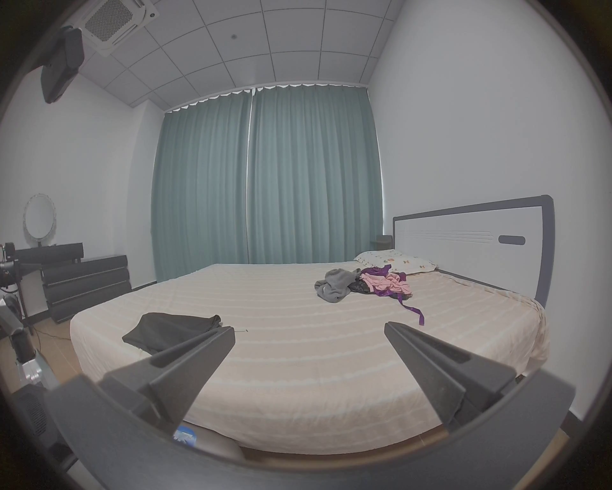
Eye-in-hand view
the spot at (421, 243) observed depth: 1203 millimeters
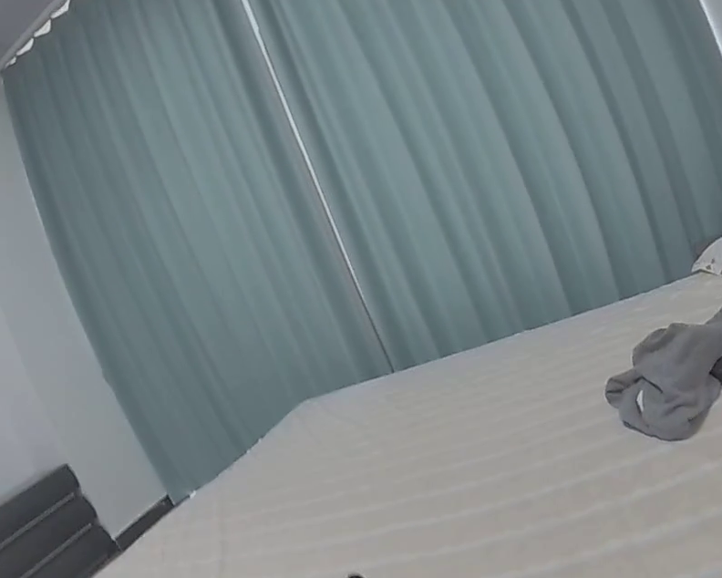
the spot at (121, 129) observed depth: 2293 millimeters
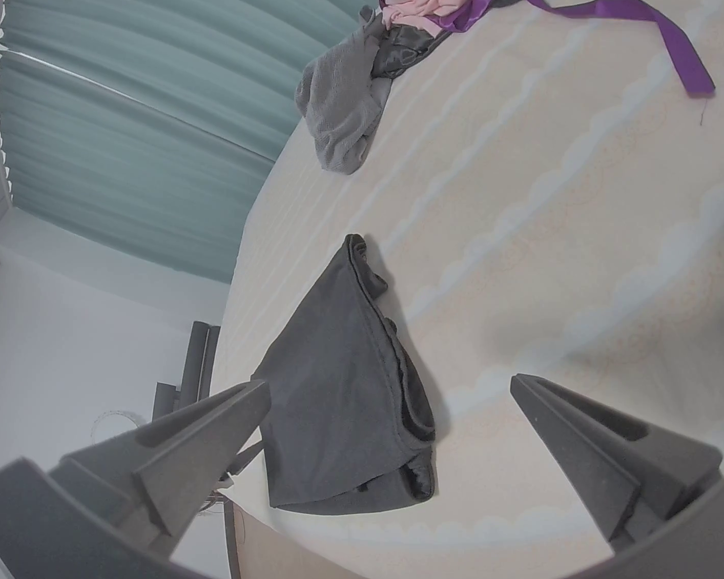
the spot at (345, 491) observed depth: 186 millimeters
